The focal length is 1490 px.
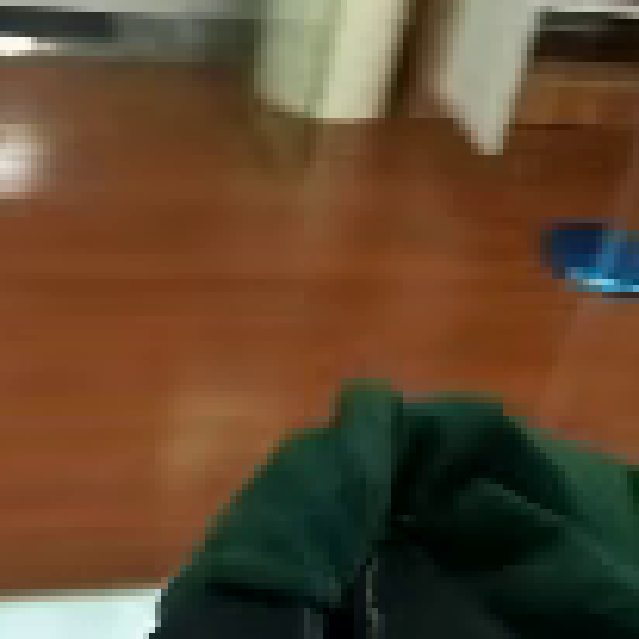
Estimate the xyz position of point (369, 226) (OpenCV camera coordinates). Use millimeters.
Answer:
(77, -144, 2309)

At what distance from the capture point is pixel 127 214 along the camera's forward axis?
217.7 cm

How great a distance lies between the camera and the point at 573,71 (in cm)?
269.1

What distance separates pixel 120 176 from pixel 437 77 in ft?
2.026

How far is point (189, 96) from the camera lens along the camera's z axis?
2.519m

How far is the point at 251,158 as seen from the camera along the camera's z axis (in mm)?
2395

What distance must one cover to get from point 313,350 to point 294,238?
27.4 centimetres

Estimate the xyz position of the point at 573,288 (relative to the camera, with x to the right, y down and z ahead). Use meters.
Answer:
(0.395, -0.048, 2.306)

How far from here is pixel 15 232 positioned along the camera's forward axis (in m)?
2.066

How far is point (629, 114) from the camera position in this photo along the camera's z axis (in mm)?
2762

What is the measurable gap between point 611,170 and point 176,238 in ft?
2.907

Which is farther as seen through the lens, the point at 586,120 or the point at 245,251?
the point at 586,120

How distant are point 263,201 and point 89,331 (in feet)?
1.554

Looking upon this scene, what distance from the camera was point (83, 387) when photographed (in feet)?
6.007

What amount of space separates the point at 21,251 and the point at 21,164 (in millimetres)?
234

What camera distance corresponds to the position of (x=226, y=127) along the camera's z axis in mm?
2460

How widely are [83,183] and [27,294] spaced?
0.317m

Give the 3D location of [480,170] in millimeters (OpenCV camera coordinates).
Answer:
(275, -254, 2540)

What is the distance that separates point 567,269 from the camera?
92.35 inches
